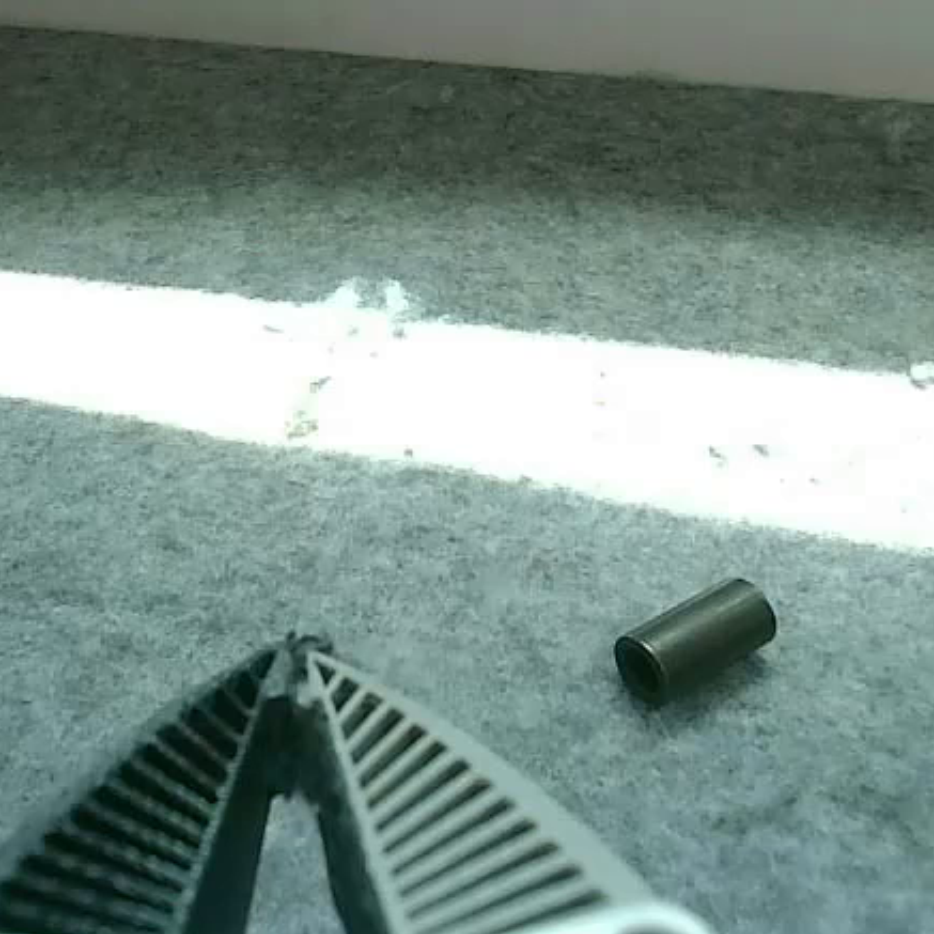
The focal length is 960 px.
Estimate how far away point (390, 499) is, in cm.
26.6
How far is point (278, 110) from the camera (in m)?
0.397
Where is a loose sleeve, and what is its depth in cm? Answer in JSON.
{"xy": [695, 644], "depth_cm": 22.0}
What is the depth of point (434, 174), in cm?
36.8
